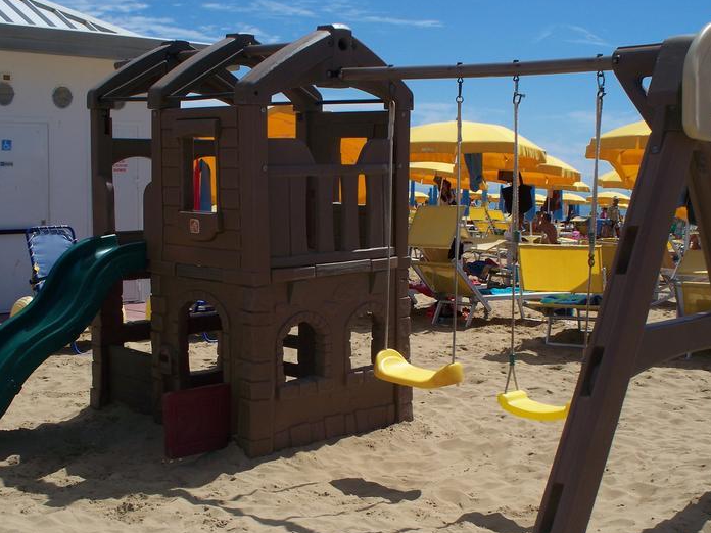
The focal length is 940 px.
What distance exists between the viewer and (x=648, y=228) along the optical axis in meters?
4.13

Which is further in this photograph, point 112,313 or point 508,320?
point 508,320

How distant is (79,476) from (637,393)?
14.3 ft

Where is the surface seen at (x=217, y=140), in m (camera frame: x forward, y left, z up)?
(5.57, 0.81, 0.74)

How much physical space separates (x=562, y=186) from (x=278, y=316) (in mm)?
22933

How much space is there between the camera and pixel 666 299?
12.1 meters

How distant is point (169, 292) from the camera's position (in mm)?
6000

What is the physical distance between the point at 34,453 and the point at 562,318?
583cm

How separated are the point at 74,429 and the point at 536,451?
3.03 m

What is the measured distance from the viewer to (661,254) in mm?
4083

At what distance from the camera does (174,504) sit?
490cm

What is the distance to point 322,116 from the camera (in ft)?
22.7

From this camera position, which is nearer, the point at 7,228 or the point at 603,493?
the point at 603,493

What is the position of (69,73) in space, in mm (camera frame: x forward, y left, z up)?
(10827, 3262, 2209)

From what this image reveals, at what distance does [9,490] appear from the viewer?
5.07 metres

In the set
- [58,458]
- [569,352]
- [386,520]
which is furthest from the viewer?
[569,352]

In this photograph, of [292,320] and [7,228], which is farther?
[7,228]

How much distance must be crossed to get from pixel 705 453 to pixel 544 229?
1431 cm

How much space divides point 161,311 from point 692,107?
3459mm

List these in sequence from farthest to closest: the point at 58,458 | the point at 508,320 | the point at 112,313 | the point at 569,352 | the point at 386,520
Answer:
the point at 508,320 > the point at 569,352 > the point at 112,313 > the point at 58,458 > the point at 386,520

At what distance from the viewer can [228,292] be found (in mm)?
5620

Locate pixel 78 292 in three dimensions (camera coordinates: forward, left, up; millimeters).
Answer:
(5886, 1737, -163)

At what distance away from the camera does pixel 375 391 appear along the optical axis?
6317 mm
